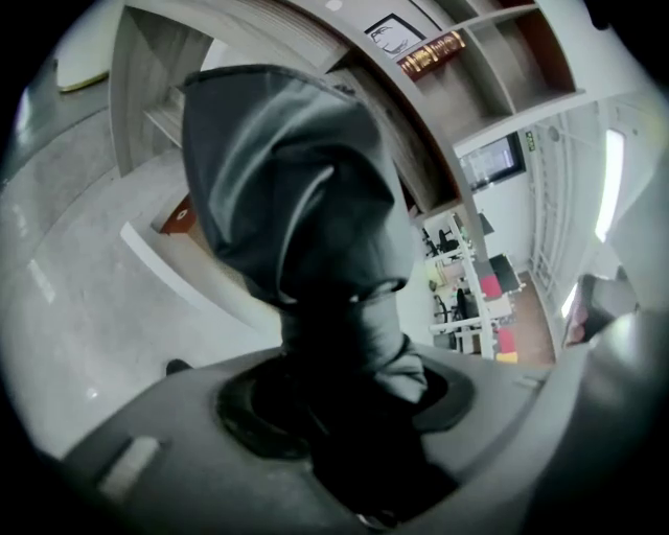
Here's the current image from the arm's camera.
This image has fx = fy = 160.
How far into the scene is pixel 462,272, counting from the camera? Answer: About 253.7 cm.
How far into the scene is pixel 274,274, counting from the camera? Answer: About 6.5 cm.
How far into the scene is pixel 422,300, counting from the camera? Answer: About 226.1 cm.
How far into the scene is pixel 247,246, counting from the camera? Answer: About 6.5 cm.
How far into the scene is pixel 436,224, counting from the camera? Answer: About 353.4 cm.
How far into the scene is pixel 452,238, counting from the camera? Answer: About 322.9 cm.
